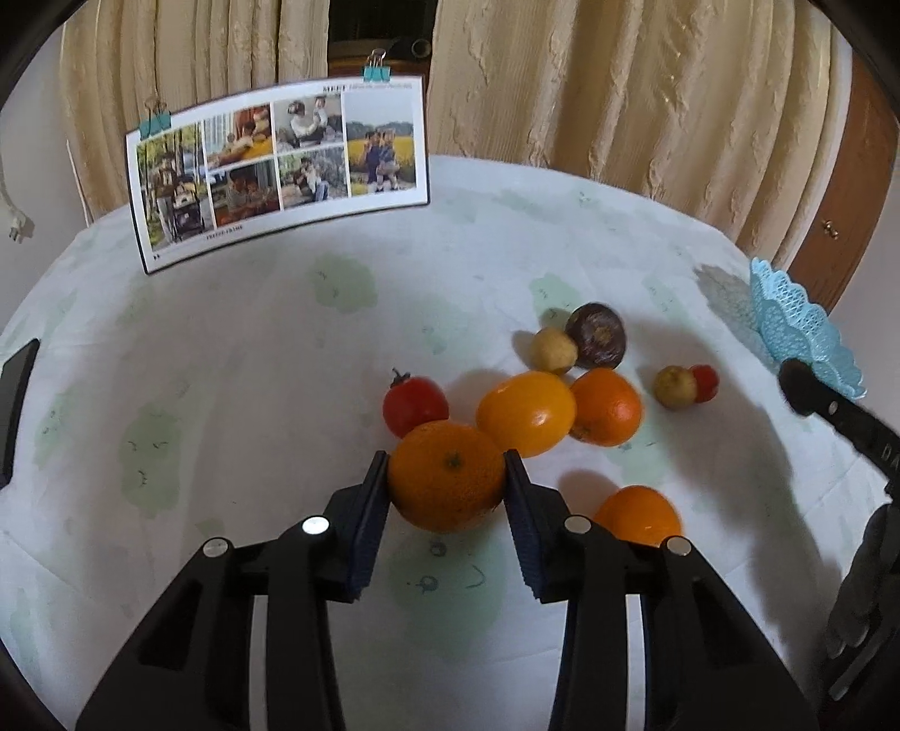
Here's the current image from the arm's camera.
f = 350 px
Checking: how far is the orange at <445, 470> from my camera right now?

Its depth is about 0.099 m.

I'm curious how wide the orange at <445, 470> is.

It's about 0.036 m across.

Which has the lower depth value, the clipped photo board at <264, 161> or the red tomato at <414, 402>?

Closer: the red tomato

